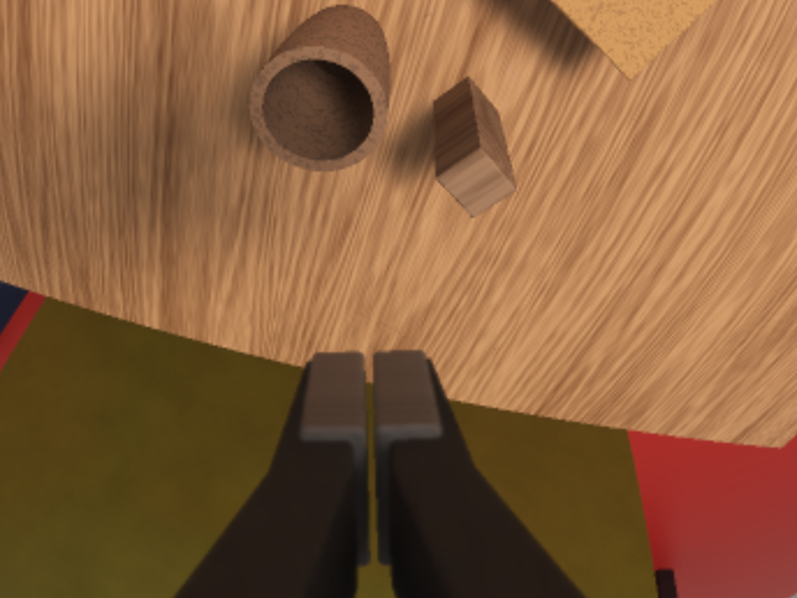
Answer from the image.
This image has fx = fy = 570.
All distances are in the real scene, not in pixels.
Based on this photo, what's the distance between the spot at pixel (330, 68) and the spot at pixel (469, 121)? 8.0 cm
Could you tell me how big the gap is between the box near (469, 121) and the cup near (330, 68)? 2.7 cm
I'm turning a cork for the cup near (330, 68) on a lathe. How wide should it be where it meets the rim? 4.2 cm
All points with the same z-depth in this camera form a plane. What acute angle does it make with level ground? 44°
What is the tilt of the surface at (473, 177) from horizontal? 0°
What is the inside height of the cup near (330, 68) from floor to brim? 7.4 cm
